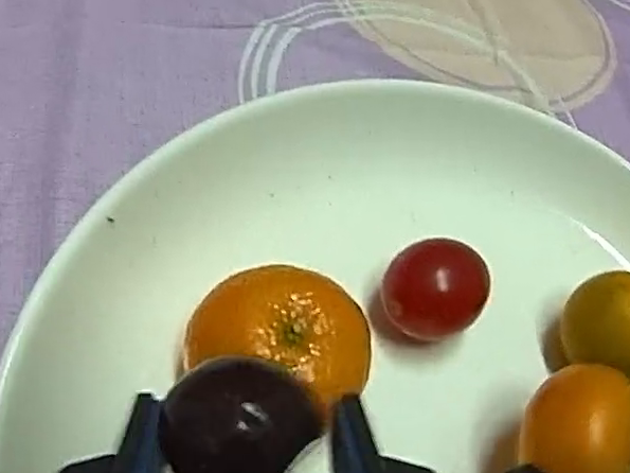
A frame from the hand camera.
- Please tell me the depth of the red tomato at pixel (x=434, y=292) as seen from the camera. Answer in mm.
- 169 mm
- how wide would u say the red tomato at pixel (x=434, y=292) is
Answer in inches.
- 1.2 in
